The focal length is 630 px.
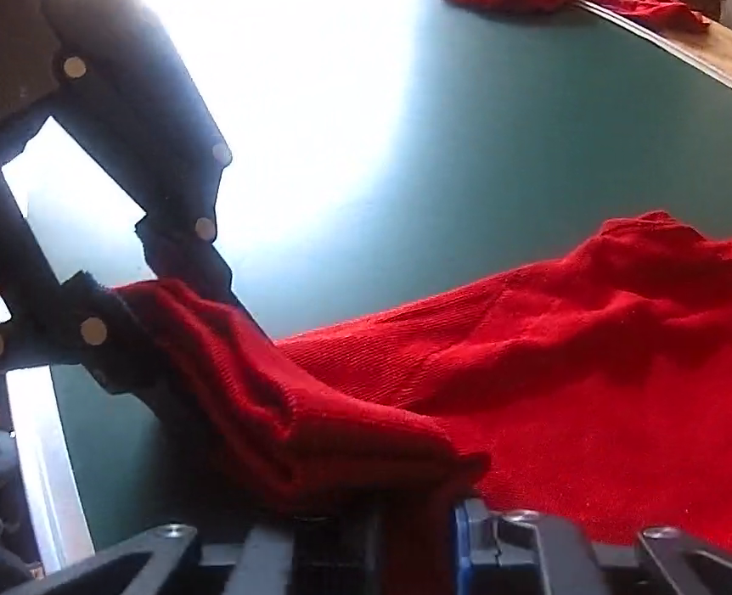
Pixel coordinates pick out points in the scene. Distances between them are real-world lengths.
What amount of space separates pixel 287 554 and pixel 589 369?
0.486ft

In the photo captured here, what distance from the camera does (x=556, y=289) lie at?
233mm

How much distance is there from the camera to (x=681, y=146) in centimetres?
37.5

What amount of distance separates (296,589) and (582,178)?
0.301m

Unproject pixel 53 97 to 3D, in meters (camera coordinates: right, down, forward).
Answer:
(-0.078, -0.051, 0.140)

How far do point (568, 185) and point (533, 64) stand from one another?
18.2 cm

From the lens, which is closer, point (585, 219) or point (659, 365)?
point (659, 365)

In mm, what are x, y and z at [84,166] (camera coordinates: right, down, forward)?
(-156, -73, 324)

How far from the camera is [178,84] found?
0.168m

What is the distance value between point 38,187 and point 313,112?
16.5 cm

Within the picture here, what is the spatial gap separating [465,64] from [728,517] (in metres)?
0.376

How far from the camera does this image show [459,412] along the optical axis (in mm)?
190

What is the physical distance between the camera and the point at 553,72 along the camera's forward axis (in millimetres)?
448

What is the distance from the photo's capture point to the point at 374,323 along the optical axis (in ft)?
0.705

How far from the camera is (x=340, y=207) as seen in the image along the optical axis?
29.6cm

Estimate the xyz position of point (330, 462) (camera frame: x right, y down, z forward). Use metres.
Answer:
(-0.007, 0.030, 0.115)

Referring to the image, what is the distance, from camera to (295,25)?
0.501 meters

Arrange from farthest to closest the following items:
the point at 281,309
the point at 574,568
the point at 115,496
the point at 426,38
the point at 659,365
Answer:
the point at 426,38 > the point at 281,309 > the point at 659,365 > the point at 115,496 > the point at 574,568

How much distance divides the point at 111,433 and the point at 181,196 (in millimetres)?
83

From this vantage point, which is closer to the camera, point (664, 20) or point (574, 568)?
point (574, 568)

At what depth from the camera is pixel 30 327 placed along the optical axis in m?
0.125

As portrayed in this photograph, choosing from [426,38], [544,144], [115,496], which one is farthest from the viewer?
[426,38]

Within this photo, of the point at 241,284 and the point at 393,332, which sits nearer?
the point at 393,332
